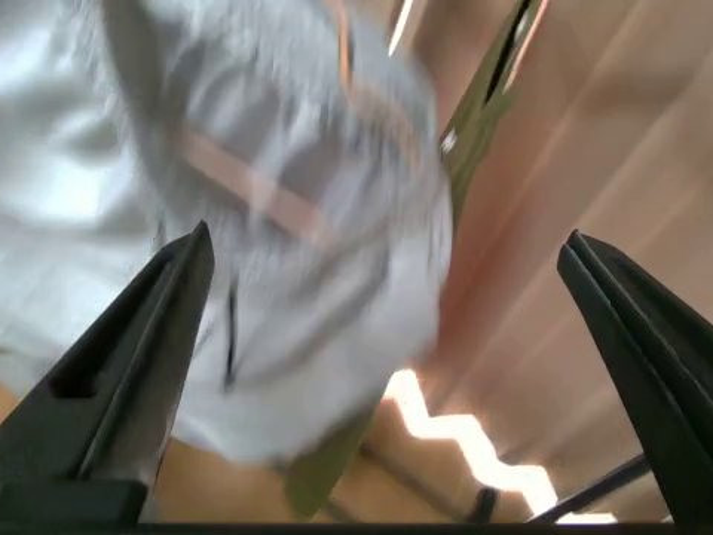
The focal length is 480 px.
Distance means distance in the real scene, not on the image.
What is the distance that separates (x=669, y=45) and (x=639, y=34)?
3.6cm

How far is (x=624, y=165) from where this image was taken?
695mm

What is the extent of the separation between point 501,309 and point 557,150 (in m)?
0.357

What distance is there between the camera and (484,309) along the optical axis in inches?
39.07

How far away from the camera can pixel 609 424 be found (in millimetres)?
1017

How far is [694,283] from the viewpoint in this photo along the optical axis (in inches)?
29.48

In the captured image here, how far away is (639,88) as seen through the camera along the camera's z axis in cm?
62.6

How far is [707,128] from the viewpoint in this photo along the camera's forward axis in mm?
617

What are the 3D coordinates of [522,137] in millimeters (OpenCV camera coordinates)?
(252, -198, 740)

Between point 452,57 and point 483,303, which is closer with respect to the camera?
point 452,57

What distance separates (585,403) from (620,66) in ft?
2.268

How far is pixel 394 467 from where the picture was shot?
1107 mm

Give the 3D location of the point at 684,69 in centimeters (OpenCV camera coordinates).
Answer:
(40.0, -24.2, 59.1)

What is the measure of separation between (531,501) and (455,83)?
37.36 inches

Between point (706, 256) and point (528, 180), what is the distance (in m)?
0.280

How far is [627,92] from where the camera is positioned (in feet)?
2.089

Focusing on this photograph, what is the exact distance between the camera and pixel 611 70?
2.059ft

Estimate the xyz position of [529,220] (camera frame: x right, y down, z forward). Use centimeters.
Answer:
(29.2, -7.9, 82.2)

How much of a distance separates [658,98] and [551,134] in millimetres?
139

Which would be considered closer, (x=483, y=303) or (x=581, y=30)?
(x=581, y=30)

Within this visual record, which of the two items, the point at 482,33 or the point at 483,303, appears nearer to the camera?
the point at 482,33
